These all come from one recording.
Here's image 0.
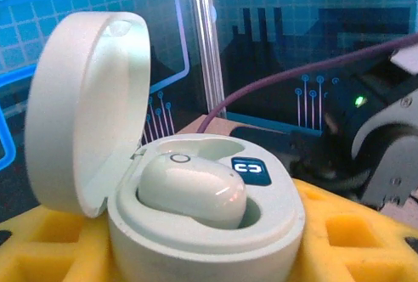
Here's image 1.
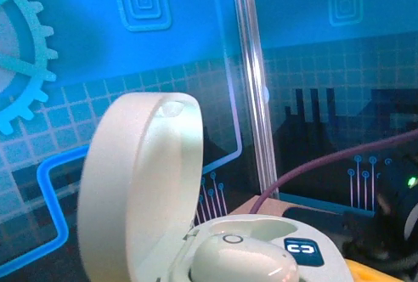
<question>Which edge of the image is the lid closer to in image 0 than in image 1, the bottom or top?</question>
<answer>Top</answer>
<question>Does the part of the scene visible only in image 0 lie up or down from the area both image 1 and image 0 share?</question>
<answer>Down</answer>
